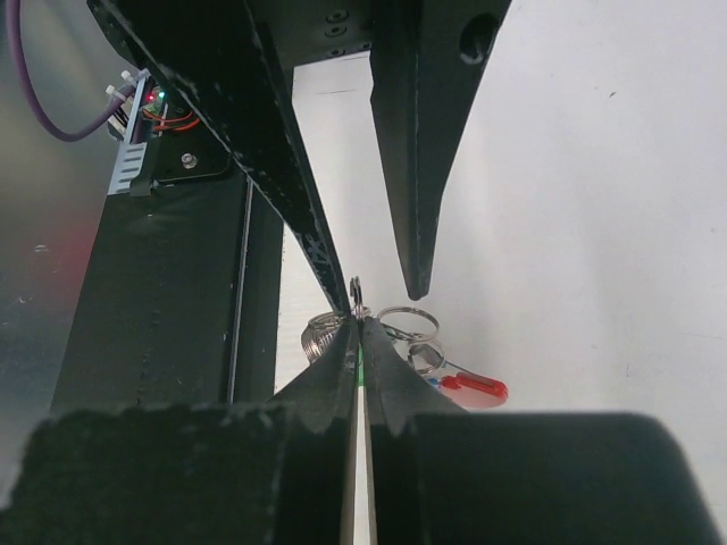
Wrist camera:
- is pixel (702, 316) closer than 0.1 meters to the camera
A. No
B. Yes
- A
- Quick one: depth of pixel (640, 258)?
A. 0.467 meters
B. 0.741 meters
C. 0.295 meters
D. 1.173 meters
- C
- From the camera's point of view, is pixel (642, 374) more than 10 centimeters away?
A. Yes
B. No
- A
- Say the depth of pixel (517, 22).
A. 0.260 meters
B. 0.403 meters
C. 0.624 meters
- B
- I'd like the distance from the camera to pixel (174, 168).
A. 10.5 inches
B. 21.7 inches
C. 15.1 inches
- C
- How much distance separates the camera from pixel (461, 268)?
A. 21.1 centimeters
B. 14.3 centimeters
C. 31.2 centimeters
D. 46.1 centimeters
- C
